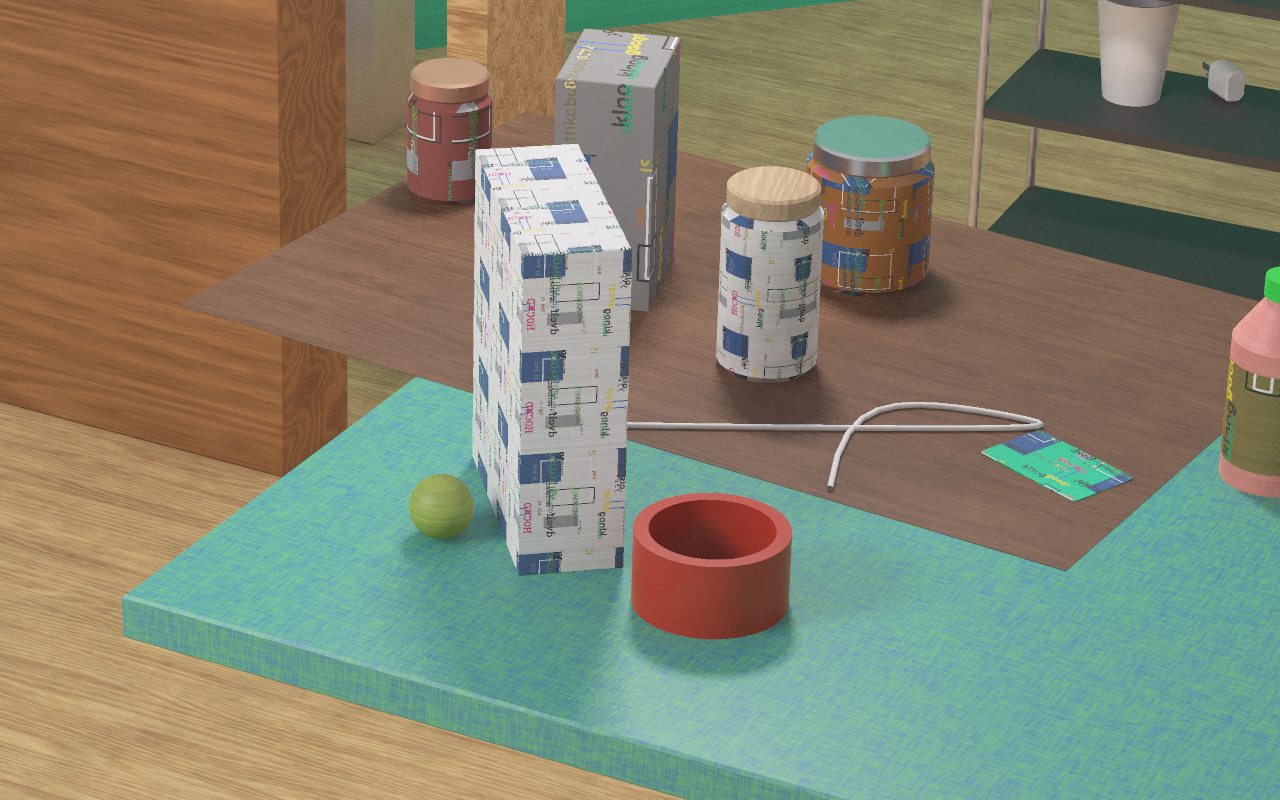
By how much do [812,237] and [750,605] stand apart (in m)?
0.360

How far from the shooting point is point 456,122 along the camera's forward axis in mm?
2934

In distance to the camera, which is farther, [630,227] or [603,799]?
[603,799]

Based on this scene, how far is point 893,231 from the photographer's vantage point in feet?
9.247

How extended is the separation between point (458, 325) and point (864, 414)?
299 mm

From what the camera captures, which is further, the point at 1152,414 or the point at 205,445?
the point at 205,445

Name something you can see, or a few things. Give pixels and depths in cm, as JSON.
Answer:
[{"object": "jar", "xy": [873, 203], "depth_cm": 280.6}]

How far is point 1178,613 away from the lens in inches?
96.31

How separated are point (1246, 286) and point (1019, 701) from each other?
6.075 feet

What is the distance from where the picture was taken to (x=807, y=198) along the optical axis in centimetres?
266.4

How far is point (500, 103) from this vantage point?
406.4 cm

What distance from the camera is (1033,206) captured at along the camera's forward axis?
169.43 inches

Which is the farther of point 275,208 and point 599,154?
point 275,208

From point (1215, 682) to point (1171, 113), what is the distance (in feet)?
5.993

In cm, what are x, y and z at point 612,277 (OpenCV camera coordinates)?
(-1.6, -7.1, 239.2)

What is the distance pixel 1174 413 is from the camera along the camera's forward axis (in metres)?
2.690

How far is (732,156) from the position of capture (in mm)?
5242

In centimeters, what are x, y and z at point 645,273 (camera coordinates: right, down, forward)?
(0.4, -8.6, 279.8)
